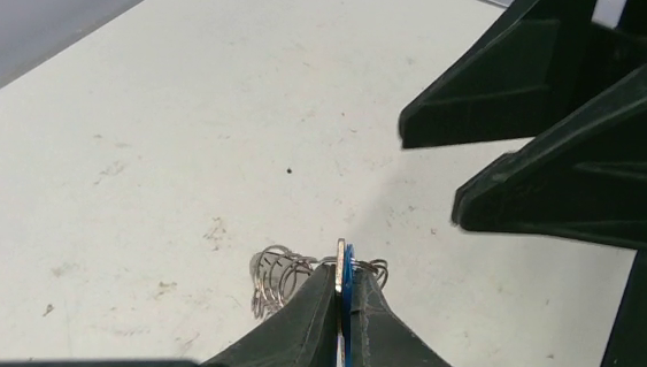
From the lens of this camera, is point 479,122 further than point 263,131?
No

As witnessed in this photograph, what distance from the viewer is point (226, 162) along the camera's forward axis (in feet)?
1.758

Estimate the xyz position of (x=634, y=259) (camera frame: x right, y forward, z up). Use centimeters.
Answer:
(29.3, 43.9, -7.1)

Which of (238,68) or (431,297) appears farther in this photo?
(238,68)

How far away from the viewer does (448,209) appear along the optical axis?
0.485 metres

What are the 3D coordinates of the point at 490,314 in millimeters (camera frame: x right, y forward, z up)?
(144, 411, -113)

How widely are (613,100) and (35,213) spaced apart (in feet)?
1.692

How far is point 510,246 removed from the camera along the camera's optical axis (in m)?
0.456

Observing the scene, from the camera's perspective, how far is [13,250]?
473mm

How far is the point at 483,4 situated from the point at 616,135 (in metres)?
0.657

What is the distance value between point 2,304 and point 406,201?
371 mm

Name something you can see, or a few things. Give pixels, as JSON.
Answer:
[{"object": "blue-headed key", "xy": [346, 323]}]

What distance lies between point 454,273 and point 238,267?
196mm

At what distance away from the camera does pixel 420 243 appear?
46.2 cm

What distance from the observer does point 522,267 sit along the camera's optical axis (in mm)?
440

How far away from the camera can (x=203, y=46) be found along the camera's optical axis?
0.670 metres

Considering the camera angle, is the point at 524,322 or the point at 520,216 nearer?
the point at 520,216

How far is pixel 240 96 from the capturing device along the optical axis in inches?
23.83
